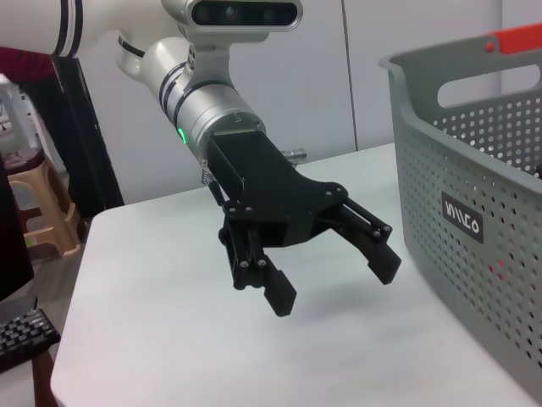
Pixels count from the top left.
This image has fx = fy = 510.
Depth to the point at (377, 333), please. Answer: 16.5 inches
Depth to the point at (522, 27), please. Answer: 19.5 inches
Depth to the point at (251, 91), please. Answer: 30.5 inches
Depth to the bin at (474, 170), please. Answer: 12.9 inches
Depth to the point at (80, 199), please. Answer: 94.2 inches
